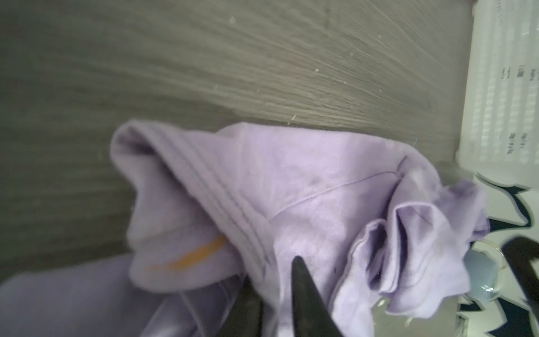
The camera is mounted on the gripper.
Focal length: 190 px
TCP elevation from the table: 3.0 cm
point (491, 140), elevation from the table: 4.4 cm
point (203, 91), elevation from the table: 0.0 cm
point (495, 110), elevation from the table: 4.5 cm
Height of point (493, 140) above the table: 4.6 cm
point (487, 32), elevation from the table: 2.5 cm
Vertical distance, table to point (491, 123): 4.2 cm
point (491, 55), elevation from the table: 3.3 cm
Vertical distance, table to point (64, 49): 0.0 cm
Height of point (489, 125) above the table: 4.0 cm
